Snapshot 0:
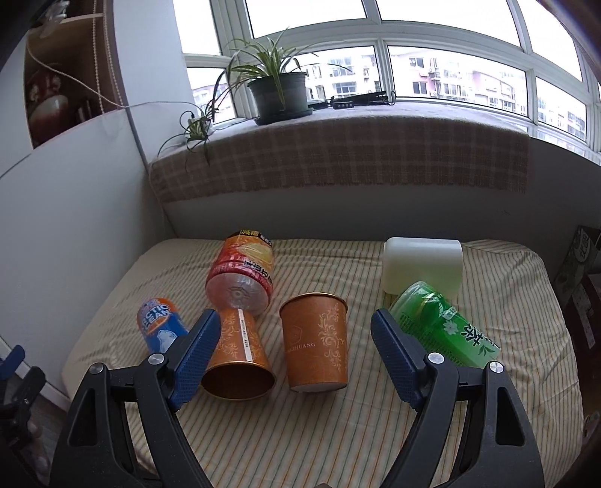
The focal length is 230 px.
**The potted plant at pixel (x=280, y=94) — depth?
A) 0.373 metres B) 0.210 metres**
A

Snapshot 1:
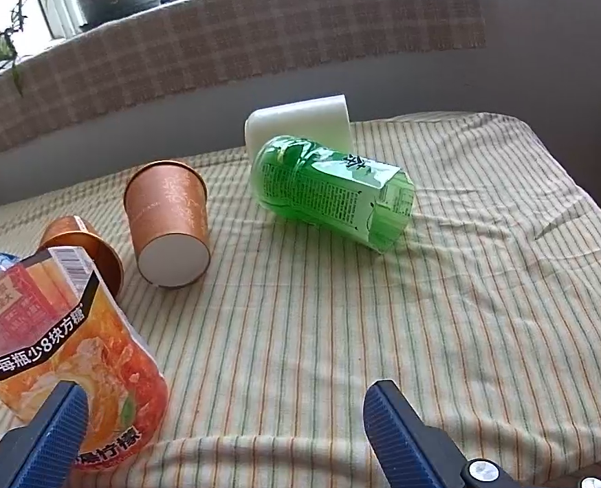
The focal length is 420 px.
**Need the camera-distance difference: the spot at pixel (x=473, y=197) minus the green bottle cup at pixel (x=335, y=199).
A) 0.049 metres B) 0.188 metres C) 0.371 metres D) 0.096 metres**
A

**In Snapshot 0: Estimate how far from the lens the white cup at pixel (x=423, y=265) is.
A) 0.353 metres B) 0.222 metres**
B

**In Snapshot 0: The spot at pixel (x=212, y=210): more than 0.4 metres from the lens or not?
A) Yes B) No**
A

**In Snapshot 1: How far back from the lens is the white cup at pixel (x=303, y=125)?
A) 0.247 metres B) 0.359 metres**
B

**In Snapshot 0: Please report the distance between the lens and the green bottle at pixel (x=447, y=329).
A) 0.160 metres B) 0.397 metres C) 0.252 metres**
A

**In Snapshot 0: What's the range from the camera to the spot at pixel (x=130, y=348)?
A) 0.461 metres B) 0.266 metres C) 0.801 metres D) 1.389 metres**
B

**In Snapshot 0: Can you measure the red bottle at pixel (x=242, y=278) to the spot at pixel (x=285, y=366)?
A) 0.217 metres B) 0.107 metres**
B

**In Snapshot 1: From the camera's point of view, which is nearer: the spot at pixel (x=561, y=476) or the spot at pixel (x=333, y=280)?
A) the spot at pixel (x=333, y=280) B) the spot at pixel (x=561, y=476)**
B

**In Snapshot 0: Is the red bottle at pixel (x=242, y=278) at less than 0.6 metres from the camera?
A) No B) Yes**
B

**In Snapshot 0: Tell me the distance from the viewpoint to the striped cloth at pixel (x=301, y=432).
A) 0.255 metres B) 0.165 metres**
B

